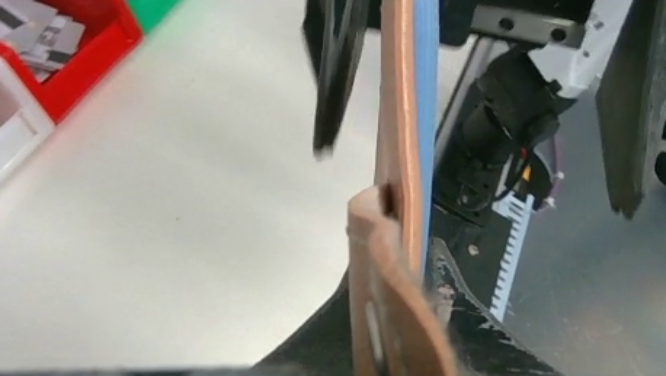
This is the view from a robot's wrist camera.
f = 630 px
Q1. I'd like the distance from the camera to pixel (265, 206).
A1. Estimated at 22.3 in.

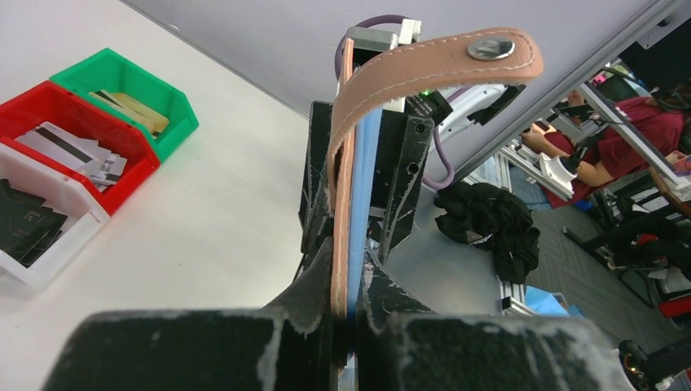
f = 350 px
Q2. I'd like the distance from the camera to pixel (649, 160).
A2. Estimated at 35.5 in.

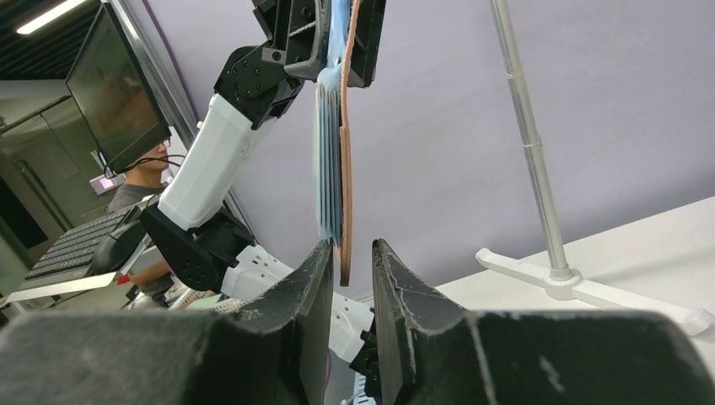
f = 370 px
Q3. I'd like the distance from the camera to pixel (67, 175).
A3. Estimated at 164.1 in.

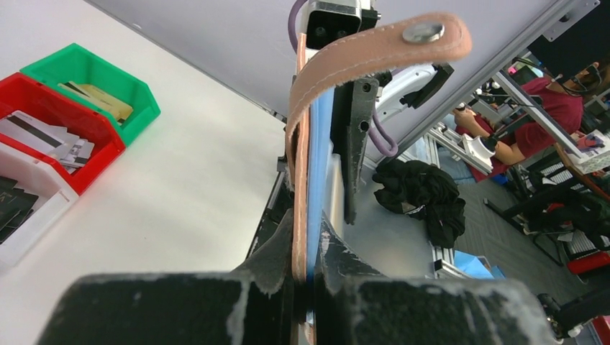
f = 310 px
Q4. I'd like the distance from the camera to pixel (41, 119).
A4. Estimated at 20.5 in.

